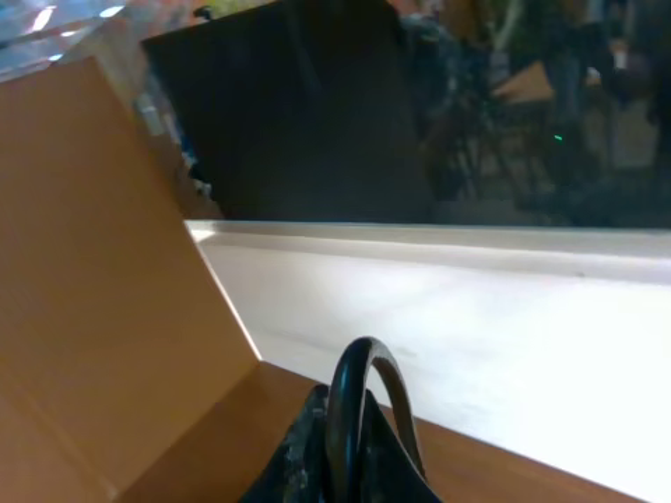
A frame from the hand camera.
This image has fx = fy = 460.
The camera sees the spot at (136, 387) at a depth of 0.958 meters.
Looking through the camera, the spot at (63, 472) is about 0.871 meters away.
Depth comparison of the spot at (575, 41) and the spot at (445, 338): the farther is the spot at (445, 338).
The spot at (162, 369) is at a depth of 0.996 meters.
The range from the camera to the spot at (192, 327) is 1.034 meters.
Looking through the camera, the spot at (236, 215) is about 1.054 meters away.
